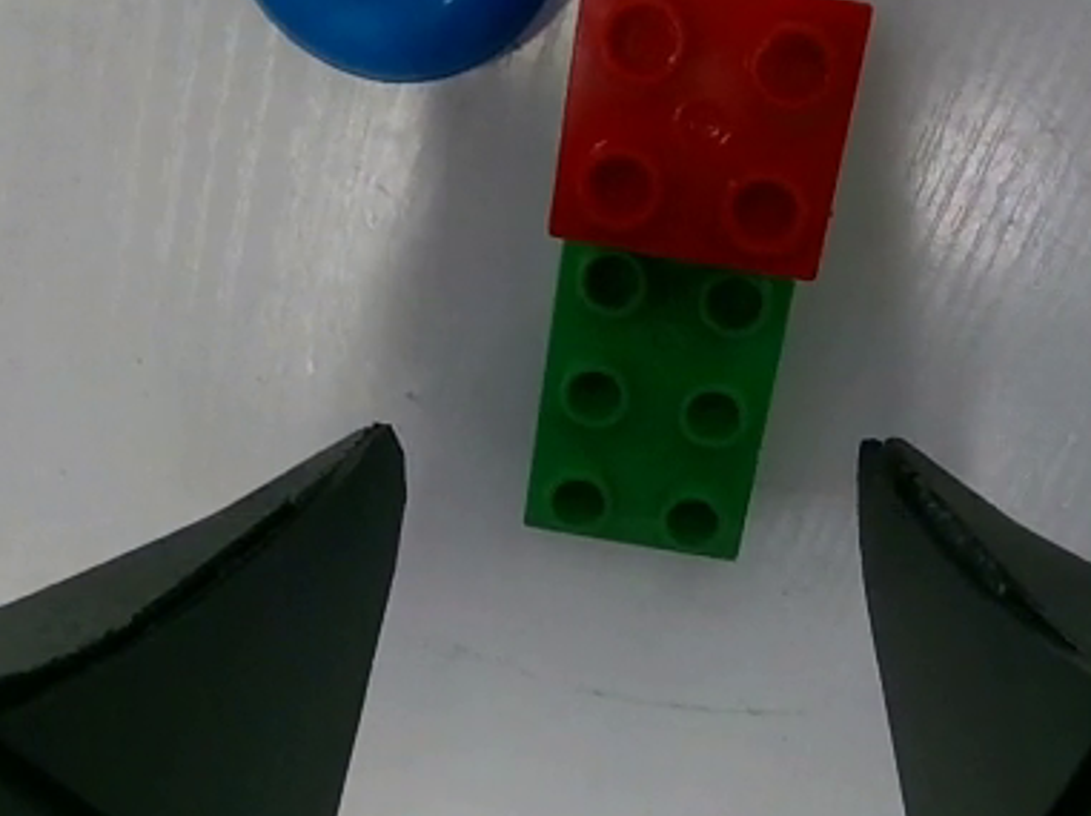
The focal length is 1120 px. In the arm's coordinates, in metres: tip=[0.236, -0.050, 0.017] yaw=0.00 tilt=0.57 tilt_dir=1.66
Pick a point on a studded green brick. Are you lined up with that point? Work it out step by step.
Studded green brick: at (657, 350)
Going straight down, the gripper lands at: (630, 447)
Offset right in the picture ~ 0.003 m
Offset up in the picture ~ 0.014 m
Picture right, in the arm's axes = (cos(yaw), sin(yaw)) = (cos(0.00), sin(0.00)) = (1.000, 0.000)
Picture up, in the arm's axes = (-sin(yaw), cos(yaw)) = (0.000, 1.000)
Move = offset right * picture right + offset up * picture up = 0.003 * (1.000, 0.000) + 0.014 * (0.000, 1.000) = (0.003, 0.014) m
Target = tip + move = (0.236, -0.050) + (0.003, 0.014) = (0.239, -0.036) m
Distance to move = sqrt(0.003**2 + 0.014**2) = 0.014 m
Lined up (within 0.02 m)? 0.014 < 0.02, so yes
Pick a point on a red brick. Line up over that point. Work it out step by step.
Red brick: at (711, 115)
Going straight down, the gripper lands at: (630, 447)
Offset right in the picture ~ 0.010 m
Offset up in the picture ~ 0.047 m
Picture right, in the arm's axes = (cos(yaw), sin(yaw)) = (cos(0.00), sin(0.00)) = (1.000, 0.000)
Picture up, in the arm's axes = (-sin(yaw), cos(yaw)) = (0.000, 1.000)
Move = offset right * picture right + offset up * picture up = 0.010 * (1.000, 0.000) + 0.047 * (0.000, 1.000) = (0.010, 0.047) m
Target = tip + move = (0.236, -0.050) + (0.010, 0.047) = (0.246, -0.003) m
Distance to move = sqrt(0.010**2 + 0.047**2) = 0.048 m
Lined up to begin with (within 0.02 m)? 0.048 >= 0.02, so no
